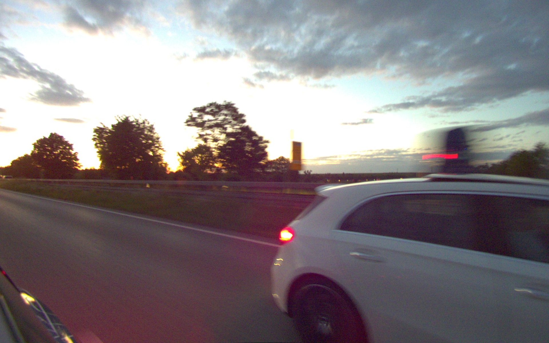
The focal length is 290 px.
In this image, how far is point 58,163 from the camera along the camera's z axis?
76.2 meters

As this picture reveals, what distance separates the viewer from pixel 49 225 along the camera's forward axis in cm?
879

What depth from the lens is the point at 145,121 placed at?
4564cm

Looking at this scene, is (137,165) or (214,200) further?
(137,165)

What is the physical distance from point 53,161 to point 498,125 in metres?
92.7

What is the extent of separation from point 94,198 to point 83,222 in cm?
870

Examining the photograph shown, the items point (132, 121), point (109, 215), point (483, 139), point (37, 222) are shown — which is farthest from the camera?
point (132, 121)

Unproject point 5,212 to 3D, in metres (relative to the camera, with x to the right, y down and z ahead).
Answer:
(-11.31, 1.76, 12.20)

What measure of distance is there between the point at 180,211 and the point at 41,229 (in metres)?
3.94

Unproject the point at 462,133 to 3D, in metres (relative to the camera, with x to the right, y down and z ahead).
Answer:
(8.05, -1.50, 11.93)

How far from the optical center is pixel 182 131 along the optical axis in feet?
112

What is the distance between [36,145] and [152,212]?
87654mm

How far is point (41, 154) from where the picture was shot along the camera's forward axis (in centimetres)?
7521

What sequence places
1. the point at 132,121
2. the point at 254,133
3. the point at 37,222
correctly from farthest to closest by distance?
the point at 132,121 > the point at 254,133 > the point at 37,222

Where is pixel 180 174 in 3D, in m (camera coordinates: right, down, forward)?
(-18.79, 0.84, 59.92)

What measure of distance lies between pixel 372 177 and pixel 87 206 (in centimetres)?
1549

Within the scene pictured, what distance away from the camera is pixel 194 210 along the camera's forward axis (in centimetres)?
1016

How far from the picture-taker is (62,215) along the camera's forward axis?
36.3ft

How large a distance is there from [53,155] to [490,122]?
309 feet

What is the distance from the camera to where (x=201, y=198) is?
12.5 meters

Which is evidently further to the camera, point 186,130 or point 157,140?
point 157,140

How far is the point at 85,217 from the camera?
10.4m
